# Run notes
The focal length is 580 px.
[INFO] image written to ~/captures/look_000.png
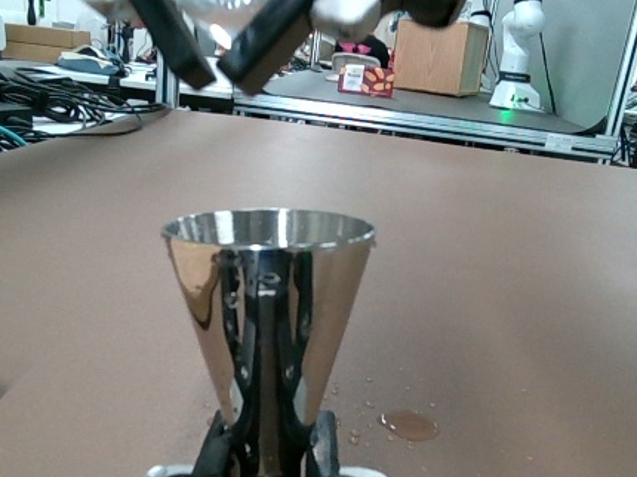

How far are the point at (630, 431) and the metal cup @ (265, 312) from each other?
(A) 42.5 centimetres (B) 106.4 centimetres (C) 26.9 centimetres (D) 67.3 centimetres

C

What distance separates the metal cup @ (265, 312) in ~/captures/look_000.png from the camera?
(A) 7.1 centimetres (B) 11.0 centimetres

B

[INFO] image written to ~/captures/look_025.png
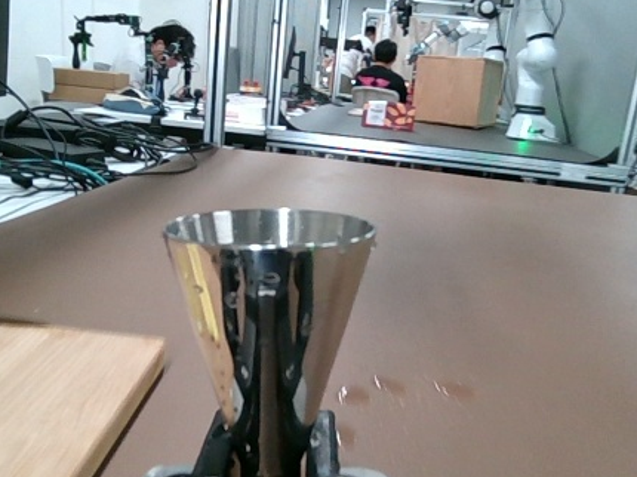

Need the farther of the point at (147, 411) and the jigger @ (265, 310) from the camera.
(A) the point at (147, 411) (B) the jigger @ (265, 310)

A

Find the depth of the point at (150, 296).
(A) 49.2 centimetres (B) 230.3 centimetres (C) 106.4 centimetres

A

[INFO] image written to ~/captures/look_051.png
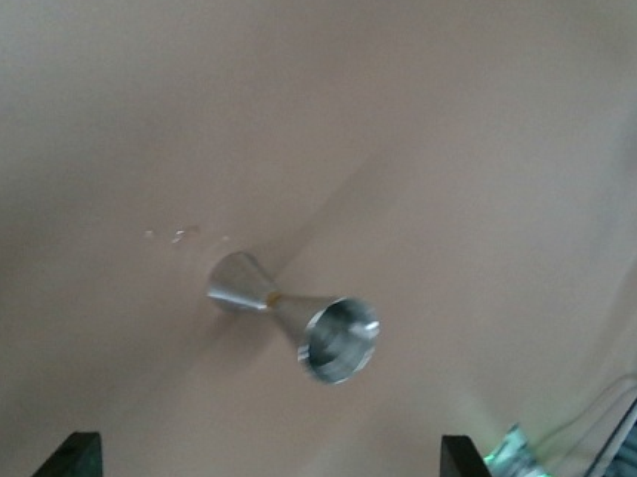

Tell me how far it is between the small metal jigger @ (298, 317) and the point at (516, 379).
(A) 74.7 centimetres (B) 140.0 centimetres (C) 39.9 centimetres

C

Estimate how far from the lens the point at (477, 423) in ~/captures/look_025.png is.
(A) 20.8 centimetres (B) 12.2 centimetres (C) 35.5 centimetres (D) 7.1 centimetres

C

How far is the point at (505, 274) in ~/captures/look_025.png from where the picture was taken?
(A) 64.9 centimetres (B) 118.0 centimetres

A

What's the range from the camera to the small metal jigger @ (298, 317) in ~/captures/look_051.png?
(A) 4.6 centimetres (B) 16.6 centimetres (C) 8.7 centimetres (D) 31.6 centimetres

D

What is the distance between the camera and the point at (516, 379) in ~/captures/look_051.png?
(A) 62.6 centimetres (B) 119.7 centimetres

A

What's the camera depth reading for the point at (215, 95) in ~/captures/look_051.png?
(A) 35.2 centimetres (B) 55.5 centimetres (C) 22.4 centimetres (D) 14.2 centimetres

A

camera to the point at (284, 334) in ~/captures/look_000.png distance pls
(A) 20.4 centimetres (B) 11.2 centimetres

B

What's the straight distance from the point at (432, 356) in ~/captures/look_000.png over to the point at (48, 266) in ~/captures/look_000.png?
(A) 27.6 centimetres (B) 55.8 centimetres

A

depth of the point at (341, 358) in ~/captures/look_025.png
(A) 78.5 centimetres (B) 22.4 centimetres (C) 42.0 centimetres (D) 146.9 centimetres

C

